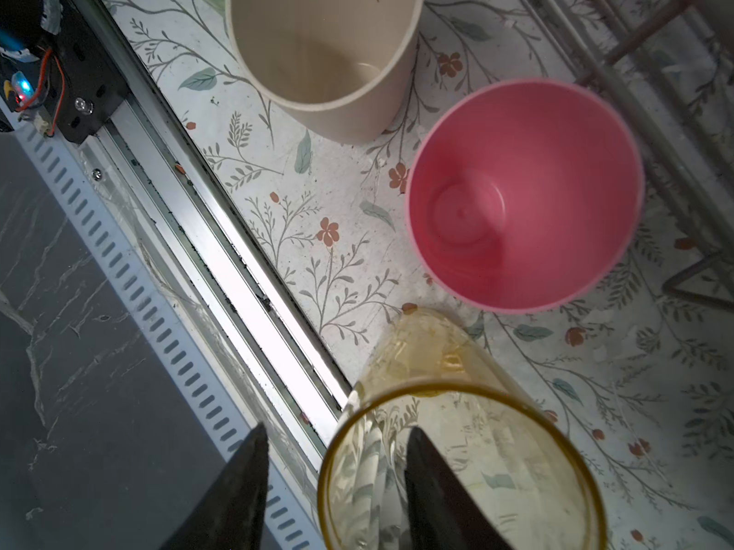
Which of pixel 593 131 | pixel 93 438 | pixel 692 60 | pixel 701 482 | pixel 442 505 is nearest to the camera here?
pixel 442 505

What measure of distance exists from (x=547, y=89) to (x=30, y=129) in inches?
15.66

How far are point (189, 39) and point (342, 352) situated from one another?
0.843ft

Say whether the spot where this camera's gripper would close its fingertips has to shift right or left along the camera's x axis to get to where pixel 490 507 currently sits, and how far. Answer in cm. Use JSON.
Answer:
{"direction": "right", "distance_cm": 4.8}

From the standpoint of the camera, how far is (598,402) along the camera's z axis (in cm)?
22.4

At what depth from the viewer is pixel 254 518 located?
65mm

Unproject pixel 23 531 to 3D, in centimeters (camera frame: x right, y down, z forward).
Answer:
(-37.4, 26.1, 30.4)

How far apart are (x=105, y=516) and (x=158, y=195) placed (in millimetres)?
303

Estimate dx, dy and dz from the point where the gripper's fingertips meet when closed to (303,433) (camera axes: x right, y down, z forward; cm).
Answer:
(-4.5, 7.3, 15.8)

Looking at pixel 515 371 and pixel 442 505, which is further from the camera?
pixel 515 371

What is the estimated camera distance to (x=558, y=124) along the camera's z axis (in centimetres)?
12.5

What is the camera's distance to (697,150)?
201 millimetres

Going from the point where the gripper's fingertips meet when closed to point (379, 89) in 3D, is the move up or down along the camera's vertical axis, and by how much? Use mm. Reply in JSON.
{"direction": "up", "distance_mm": 118}

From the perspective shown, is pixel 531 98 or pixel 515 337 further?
pixel 515 337

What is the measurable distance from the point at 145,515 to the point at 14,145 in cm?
34.7

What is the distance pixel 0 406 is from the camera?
288 mm

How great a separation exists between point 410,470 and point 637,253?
20.9cm

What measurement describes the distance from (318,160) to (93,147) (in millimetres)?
201

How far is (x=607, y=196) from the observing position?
0.124 metres

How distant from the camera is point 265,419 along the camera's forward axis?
25.2 centimetres

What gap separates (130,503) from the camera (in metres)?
0.281

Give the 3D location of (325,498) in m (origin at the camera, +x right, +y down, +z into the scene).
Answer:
(-0.015, 0.070, 0.103)

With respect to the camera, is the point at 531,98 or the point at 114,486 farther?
the point at 114,486

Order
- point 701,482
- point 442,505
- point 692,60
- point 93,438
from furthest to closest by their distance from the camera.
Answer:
point 93,438
point 701,482
point 692,60
point 442,505

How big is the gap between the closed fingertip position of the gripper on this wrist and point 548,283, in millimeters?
102

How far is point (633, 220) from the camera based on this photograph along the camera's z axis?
4.50 inches

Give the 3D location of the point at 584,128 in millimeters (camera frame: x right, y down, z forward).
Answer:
(78, -50, 119)
